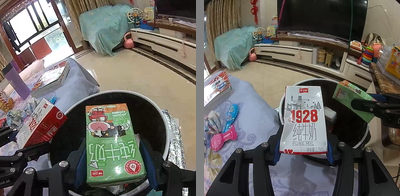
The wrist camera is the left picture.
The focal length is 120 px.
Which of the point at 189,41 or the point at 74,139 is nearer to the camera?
the point at 74,139

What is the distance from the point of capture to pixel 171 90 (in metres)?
0.79

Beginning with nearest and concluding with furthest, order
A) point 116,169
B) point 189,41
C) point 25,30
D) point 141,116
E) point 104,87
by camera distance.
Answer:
point 116,169 < point 141,116 < point 189,41 < point 104,87 < point 25,30

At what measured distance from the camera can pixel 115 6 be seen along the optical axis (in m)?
1.53

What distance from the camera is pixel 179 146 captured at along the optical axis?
33.2 cm

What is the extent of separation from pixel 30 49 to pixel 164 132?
151.87 inches

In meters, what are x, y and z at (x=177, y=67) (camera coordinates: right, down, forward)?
(0.724, -0.304, 0.928)

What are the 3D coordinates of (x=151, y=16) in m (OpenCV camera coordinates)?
(0.576, -0.976, 1.065)

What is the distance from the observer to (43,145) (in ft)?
0.50

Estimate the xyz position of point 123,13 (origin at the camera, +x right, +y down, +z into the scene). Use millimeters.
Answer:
(313, -1220, 1380)

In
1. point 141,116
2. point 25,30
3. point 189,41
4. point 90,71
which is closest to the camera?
point 141,116

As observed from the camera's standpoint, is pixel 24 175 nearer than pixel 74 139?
Yes

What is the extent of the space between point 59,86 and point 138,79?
81.9 cm

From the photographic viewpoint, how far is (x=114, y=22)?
1440mm

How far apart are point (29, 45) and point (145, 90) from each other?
360.0 centimetres

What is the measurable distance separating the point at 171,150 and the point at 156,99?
0.53 m

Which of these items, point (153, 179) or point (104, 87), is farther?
point (104, 87)

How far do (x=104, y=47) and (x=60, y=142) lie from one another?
1601 mm

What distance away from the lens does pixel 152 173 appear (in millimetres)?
66

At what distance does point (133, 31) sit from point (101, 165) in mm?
1684

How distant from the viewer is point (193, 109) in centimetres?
58.1

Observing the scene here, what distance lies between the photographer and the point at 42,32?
296.7 cm

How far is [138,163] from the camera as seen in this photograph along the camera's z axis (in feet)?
0.27
